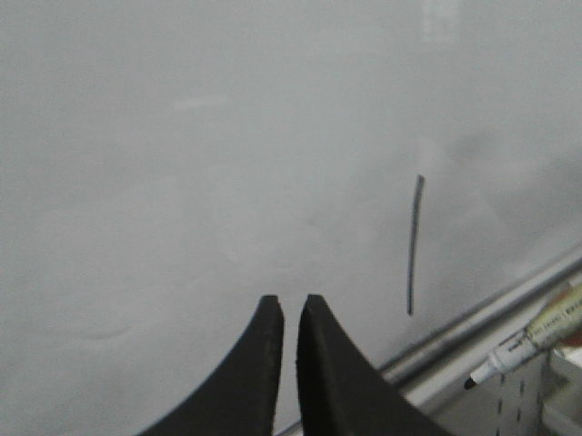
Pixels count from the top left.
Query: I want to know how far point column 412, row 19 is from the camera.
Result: 24.3 centimetres
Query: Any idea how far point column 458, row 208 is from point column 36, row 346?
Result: 26.0 centimetres
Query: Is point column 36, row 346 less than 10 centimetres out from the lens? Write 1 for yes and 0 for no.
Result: 0
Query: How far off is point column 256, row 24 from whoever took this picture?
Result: 19.6 centimetres
